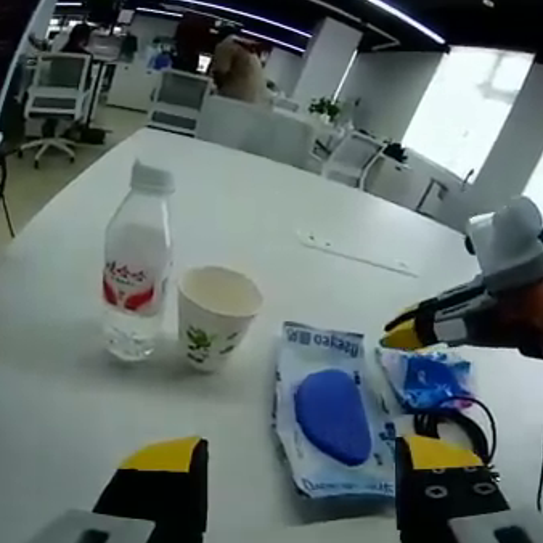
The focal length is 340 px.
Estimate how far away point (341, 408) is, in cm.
32.1
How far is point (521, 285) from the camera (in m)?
0.257
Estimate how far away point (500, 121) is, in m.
2.833
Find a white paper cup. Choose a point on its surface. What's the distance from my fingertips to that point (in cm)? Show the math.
Where the fingertips would meet: at (295, 424), depth ~ 12.4 cm
White paper cup: at (219, 299), depth ~ 30.8 cm
Forward = object depth - fingertip depth = 30.8 - 12.4 = 18.4 cm
Right of the fingertips ~ -7.4 cm
Down from the fingertips ~ -4.5 cm
Straight-line distance = sqrt(forward**2 + right**2 + down**2) = sqrt(18.4**2 + (-7.4)**2 + (-4.5)**2) = 20.3 cm
